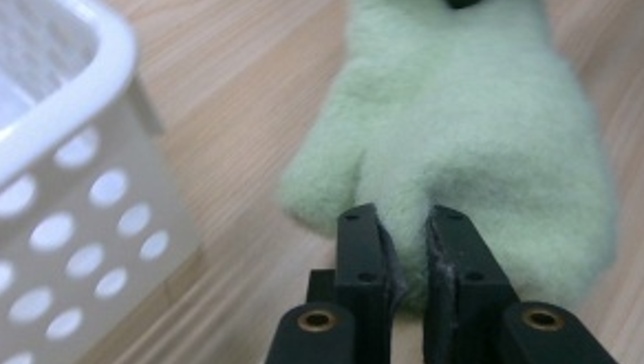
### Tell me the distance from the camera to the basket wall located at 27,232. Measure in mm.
103

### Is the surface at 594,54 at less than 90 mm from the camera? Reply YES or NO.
NO

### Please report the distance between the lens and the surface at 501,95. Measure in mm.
96

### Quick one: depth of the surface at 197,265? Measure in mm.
160

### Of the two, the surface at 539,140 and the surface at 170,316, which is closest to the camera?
surface at 539,140

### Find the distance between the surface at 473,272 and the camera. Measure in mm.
71

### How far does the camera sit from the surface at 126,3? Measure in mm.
246

